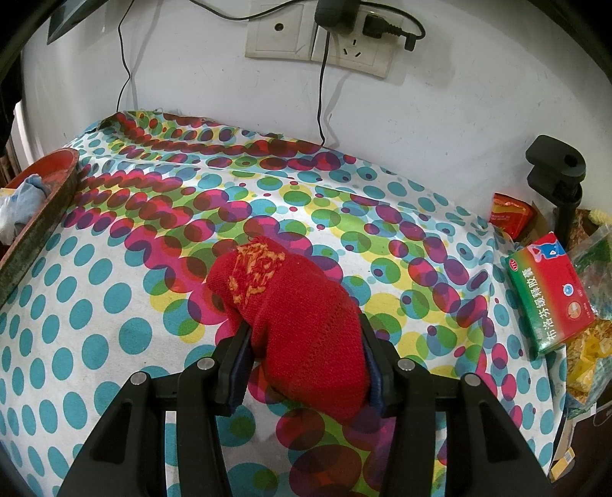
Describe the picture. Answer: A black two-jaw gripper is around a bunched red knitted cloth on a table covered with colorful dots, with a tray on the left, packages on the right and power sockets on the wall behind.
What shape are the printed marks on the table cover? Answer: Round dots
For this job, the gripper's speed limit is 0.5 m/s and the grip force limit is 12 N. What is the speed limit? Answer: The speed limit is 0.5 m/s.
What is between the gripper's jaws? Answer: A red cloth item
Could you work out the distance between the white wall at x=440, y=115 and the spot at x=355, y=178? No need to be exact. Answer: 131mm
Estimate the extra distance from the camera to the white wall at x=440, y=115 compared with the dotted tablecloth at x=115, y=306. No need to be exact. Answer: 80mm
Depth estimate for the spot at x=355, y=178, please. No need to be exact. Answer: 247mm
